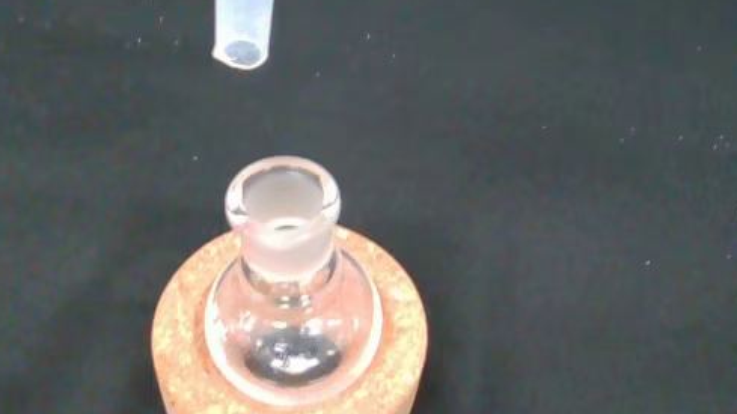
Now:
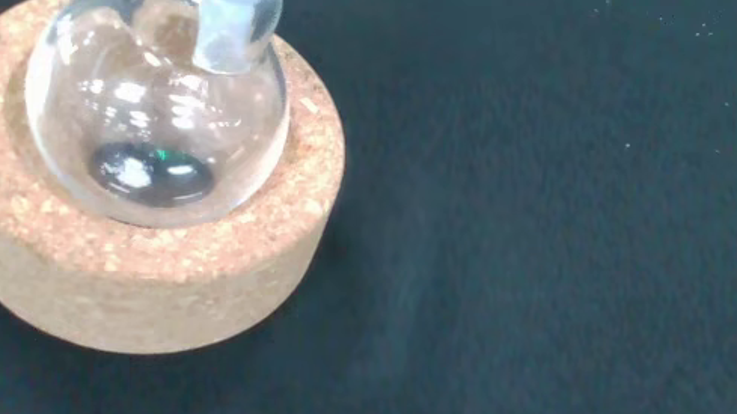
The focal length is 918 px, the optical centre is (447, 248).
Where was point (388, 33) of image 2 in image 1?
[460, 195]
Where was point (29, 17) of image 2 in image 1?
[200, 266]
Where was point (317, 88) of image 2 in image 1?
[401, 278]
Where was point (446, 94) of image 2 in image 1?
[510, 240]
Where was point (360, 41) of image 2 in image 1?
[439, 206]
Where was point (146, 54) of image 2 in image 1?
[283, 300]
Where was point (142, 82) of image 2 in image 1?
[282, 317]
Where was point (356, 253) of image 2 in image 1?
[447, 390]
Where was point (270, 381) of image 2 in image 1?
out of view
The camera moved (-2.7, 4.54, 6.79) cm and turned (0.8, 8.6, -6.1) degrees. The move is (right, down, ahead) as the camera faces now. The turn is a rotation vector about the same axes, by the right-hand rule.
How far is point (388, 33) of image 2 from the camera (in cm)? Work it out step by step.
In image 1: (460, 195)
Lens distortion: small
With the camera's turn undone = (460, 195) rotated by (-0.8, -8.6, 6.1) degrees = (327, 202)
Disparity in y = 202 - 33 = 169 px
Pixels from centre = 202 - 248 = -46 px
Depth = (focal length · move down - pixels from centre · move ahead) / disparity = (918 · 4.54 - (-46) · 6.79) / 169 = (4167.72 - (-312.34)) / 169 = 4480.06 / 169 = 26.5 cm
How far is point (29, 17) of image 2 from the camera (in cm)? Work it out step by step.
In image 1: (200, 266)
Lens distortion: small
With the camera's turn undone = (200, 266) rotated by (-0.8, -8.6, 6.1) degrees = (44, 245)
Disparity in y = 245 - 17 = 228 px
Pixels from centre = 245 - 248 = -3 px
Depth = (focal length · move down - pixels from centre · move ahead) / disparity = (918 · 4.54 - (-3) · 6.79) / 228 = (4167.72 - (-20.37)) / 228 = 4188.09 / 228 = 18.4 cm
